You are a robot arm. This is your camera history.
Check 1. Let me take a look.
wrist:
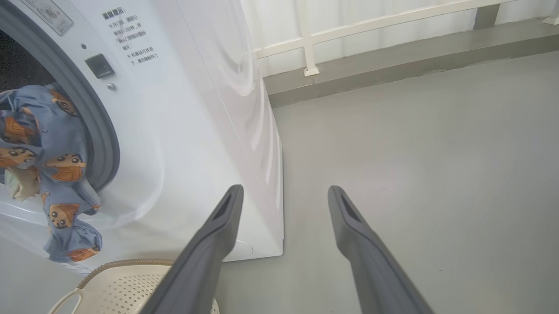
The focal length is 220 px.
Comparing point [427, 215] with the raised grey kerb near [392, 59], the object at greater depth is the raised grey kerb near [392, 59].
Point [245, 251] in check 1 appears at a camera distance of 47.9 centimeters.
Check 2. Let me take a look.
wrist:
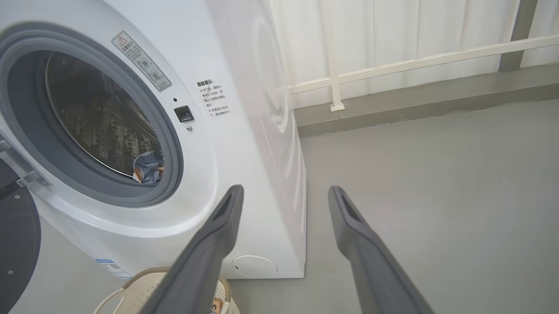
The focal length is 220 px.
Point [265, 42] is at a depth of 44.0 centimeters.
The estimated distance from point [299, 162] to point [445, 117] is 79.0 centimeters.
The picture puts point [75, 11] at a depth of 25.1 centimeters.
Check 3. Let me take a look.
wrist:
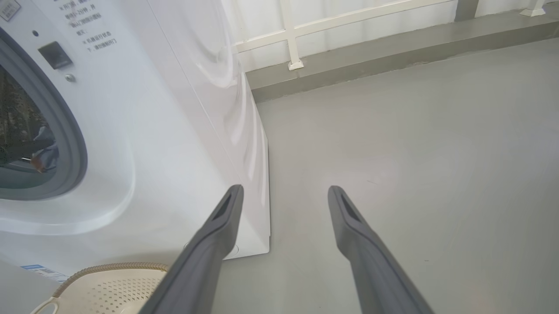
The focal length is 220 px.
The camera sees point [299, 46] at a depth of 113.0 centimeters.
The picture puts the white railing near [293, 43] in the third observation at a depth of 101.5 centimeters.
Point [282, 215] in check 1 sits 57.8 centimeters from the camera.
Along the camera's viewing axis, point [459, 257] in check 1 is 41.9 centimeters out.
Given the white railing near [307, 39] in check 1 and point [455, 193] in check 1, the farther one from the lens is the white railing near [307, 39] in check 1.
